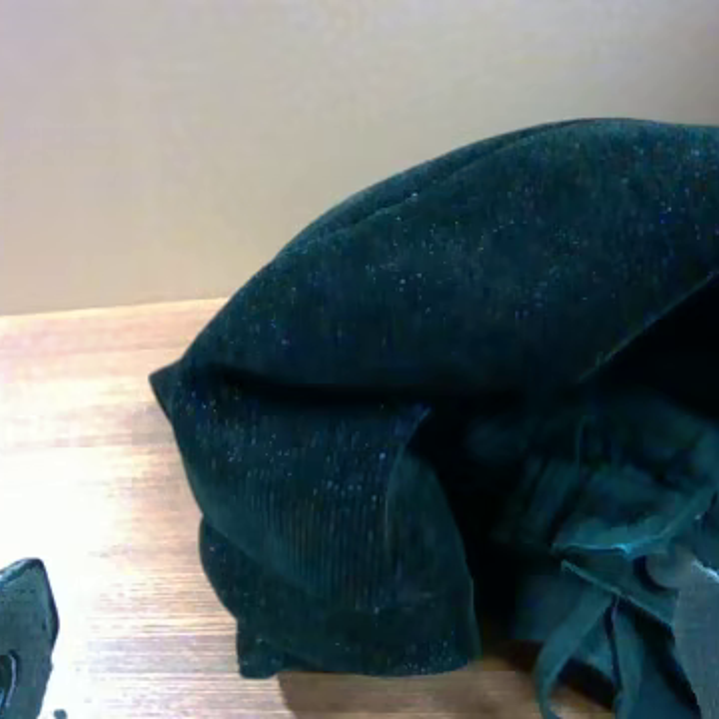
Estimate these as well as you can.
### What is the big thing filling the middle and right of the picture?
A dark, crumpled piece of fabric

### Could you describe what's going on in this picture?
A dark, crumpled piece of fabric with a ribbed texture and tiny light specks lies on a light wooden surface. Strips of dark teal-looking cloth hang near its lower right side, and a plain pale wall stands behind it. Parts of what looks like a gripper show at the edges of the view.

### by how far is the black garment at (588, 318) above or below the gripper axis in the wrist cam image
Up: 0.8 centimetres.

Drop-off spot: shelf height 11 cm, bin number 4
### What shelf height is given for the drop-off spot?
The shelf height given for the drop-off spot is 11 cm.

### What side-to-side motion aligns the claw with the black garment at (588, 318)?
Right: 5.6 centimetres.

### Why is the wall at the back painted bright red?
The wall isn't red; it's a plain pale beige or greyish colour.

### What's the z-distance of the black garment at (588, 318) from the camera?
17.6 centimetres.

